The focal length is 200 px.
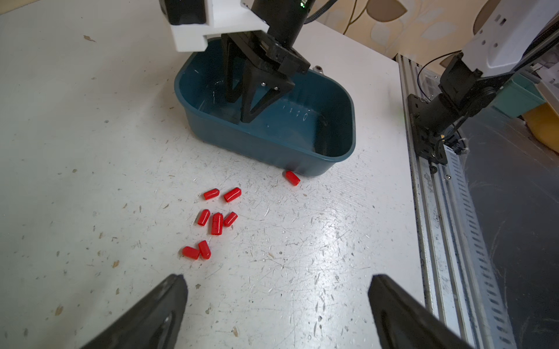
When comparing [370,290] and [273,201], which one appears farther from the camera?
[273,201]

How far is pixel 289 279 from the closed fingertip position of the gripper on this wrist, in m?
0.145

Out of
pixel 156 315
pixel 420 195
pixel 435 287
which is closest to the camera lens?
pixel 156 315

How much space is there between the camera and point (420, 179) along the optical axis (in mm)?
370

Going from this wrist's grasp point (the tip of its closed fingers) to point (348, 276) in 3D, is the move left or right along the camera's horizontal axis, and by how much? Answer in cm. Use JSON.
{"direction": "right", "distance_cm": 8.7}

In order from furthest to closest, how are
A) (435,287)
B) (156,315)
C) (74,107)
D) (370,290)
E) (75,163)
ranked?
(435,287), (74,107), (75,163), (370,290), (156,315)

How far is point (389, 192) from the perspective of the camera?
333 millimetres

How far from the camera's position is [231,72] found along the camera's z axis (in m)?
0.256

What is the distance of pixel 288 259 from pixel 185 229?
12.3 centimetres

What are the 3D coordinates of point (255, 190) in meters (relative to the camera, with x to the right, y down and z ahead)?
(-0.032, 0.023, 0.265)

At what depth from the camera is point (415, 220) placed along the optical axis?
1.051ft

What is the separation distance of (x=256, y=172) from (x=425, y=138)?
382 mm

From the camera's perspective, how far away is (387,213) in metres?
0.311

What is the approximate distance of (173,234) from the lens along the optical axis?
0.699ft

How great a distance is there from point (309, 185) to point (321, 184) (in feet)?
0.069

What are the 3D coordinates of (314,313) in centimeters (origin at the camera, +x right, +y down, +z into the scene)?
(4.0, 14.6, 21.5)

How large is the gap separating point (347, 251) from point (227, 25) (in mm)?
275

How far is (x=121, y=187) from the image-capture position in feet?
0.726

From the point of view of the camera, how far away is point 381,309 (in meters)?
0.085

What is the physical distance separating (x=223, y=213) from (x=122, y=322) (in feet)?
0.574

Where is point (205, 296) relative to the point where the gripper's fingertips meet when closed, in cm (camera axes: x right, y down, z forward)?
(-7.3, 6.6, 10.1)

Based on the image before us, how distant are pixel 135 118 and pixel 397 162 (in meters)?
0.441

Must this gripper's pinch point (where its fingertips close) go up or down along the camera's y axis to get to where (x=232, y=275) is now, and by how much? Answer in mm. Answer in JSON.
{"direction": "down", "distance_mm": 54}

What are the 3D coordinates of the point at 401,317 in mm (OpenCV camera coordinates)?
(45, 50, 72)

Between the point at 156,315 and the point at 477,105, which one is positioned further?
the point at 477,105

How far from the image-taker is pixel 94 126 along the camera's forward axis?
24.5cm
